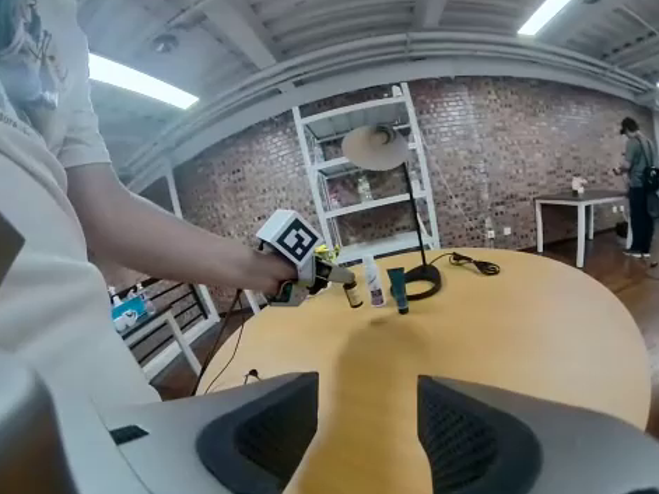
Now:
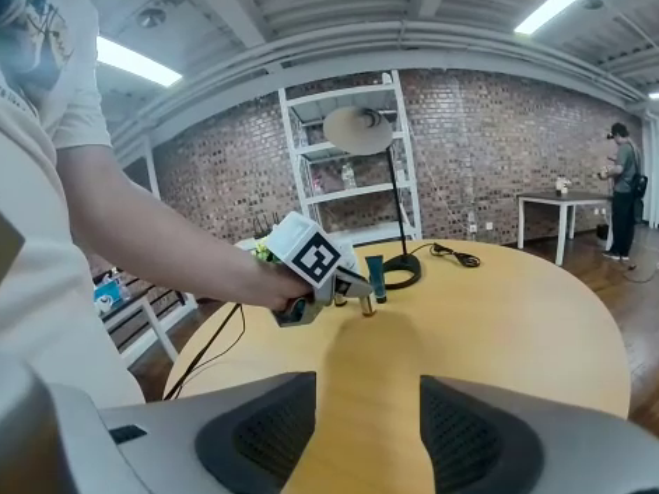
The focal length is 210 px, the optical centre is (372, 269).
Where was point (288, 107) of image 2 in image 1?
[303, 124]
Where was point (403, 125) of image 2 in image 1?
[416, 135]
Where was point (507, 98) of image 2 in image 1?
[516, 101]
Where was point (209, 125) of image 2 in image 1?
[227, 145]
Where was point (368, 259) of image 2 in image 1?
[390, 271]
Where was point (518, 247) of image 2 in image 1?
[537, 250]
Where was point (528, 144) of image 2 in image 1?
[541, 146]
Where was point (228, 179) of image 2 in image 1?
[248, 197]
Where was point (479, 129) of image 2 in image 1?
[491, 134]
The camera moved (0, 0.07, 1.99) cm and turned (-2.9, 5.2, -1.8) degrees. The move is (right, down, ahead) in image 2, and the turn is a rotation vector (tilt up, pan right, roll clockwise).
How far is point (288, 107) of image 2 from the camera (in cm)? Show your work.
In image 1: (303, 124)
Lens distortion: too large to triangulate
Depth ~ 145.0 cm
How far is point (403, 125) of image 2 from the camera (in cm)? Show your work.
In image 1: (416, 135)
Lens distortion: too large to triangulate
Depth ~ 156.4 cm
